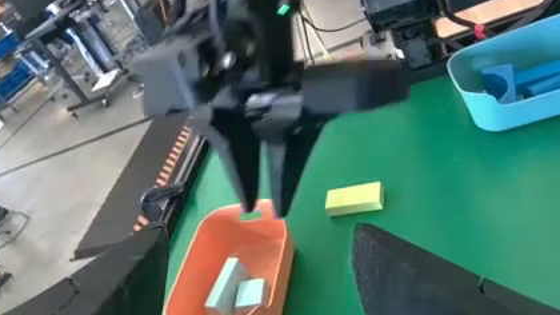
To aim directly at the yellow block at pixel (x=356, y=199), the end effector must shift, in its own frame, down.
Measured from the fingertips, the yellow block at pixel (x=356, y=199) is 15 inches away.
